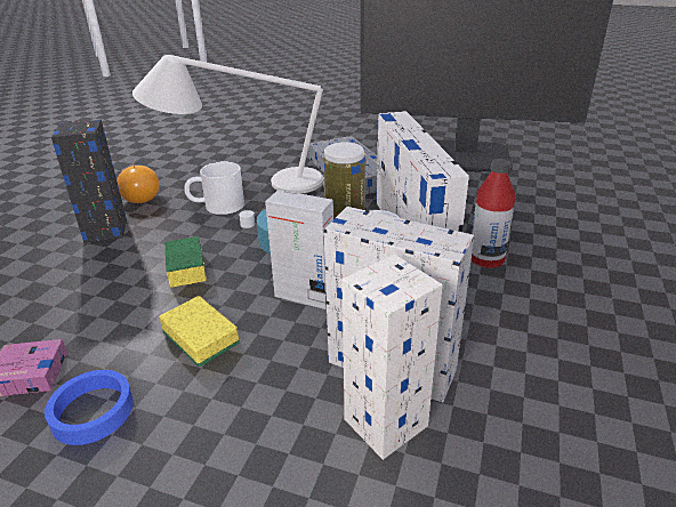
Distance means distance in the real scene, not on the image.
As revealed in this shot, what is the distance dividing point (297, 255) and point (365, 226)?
0.199 meters

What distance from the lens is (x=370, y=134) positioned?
4.780 ft

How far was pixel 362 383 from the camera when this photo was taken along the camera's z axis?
0.577 metres

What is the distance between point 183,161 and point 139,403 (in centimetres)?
77.5

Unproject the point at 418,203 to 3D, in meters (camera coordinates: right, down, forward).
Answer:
(0.129, -0.080, 0.832)

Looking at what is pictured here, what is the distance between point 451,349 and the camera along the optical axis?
0.634m

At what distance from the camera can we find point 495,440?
62.1 cm

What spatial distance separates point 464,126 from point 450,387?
78.3 cm

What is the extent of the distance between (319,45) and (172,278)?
1.912 metres

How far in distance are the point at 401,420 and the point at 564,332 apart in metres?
0.324

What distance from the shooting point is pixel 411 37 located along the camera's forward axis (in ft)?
3.841

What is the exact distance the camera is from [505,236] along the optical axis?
879mm

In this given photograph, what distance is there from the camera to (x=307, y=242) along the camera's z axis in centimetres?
76.6

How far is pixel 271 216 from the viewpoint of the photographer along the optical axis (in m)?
0.766

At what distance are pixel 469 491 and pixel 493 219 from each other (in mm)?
437

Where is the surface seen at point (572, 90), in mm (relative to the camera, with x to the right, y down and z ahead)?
(543, -377, 1175)

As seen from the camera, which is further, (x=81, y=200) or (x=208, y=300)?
(x=81, y=200)

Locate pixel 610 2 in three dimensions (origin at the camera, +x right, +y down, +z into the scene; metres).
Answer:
(0.578, -0.532, 1.065)

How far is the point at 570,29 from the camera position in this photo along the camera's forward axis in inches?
43.51
